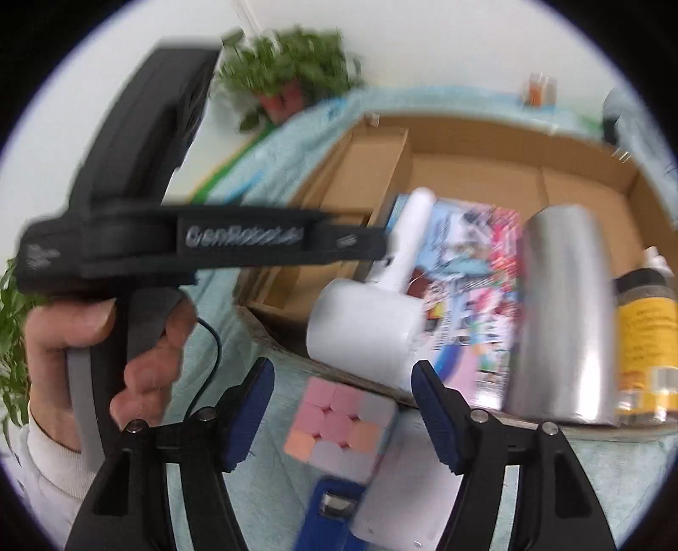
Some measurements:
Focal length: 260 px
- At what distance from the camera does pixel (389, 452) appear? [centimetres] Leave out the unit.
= 14.8
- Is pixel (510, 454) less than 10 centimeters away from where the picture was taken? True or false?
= true
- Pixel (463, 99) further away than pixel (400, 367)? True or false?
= true
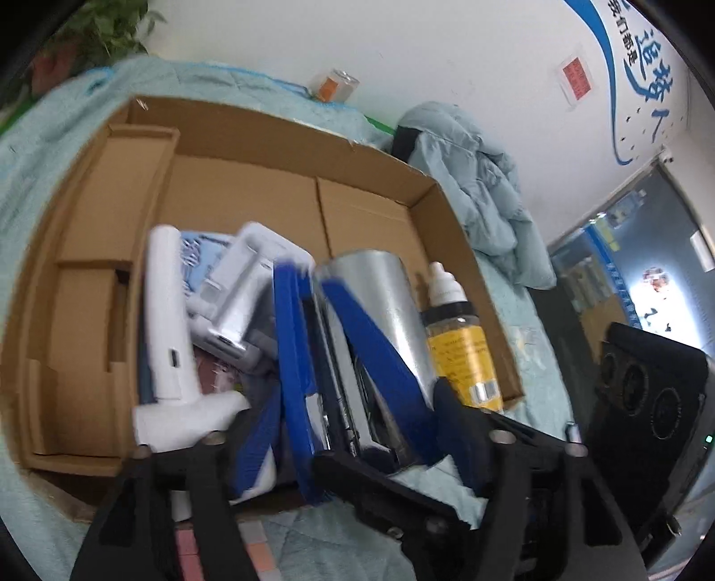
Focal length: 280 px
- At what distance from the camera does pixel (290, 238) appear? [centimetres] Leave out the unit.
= 31.0
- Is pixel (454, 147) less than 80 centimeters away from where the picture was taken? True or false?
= true
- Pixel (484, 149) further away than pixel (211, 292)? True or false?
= true
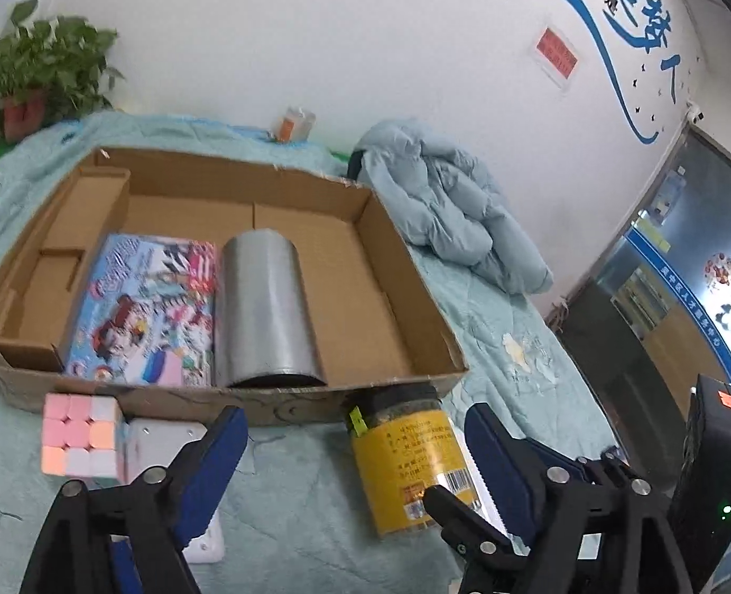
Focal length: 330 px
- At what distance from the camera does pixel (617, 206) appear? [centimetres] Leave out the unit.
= 184.3
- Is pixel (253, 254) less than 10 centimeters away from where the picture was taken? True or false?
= false
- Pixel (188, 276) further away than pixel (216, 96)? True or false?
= false
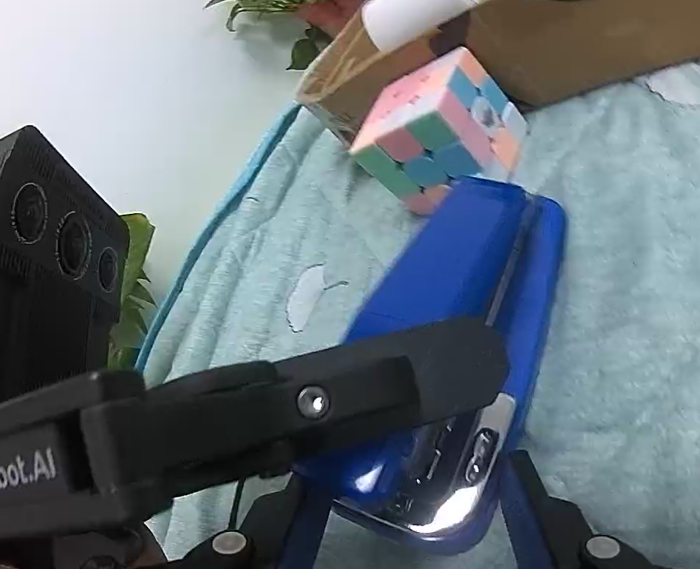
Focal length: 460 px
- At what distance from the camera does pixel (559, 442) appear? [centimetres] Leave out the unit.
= 11.9
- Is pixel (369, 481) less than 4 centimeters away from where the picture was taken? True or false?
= false
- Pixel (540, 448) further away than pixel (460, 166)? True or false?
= false
